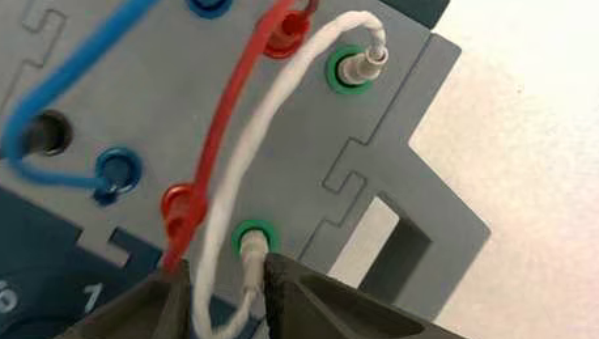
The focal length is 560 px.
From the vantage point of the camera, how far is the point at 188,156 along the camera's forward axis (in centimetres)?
16.1

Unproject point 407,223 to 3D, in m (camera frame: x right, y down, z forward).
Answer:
(0.033, 0.017, 0.186)

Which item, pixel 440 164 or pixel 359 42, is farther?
pixel 440 164

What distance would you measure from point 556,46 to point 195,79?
17.6 cm

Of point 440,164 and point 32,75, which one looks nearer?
point 32,75

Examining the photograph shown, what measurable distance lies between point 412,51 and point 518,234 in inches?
5.65

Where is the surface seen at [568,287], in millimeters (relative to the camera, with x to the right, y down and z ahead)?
(122, 55, 283)

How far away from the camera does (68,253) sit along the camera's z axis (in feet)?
0.525

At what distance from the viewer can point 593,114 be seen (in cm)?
27.1

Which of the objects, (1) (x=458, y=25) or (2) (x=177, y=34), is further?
(1) (x=458, y=25)

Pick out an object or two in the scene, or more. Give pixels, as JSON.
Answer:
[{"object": "white wire", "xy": [239, 159]}]

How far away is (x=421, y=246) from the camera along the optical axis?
180 mm

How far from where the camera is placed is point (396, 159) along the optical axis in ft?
0.559

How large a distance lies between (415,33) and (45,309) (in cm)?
13.8

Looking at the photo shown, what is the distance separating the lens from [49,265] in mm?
160

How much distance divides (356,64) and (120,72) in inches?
2.57

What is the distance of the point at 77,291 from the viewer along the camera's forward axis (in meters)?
0.162

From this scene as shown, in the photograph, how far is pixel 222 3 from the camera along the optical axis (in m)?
0.155
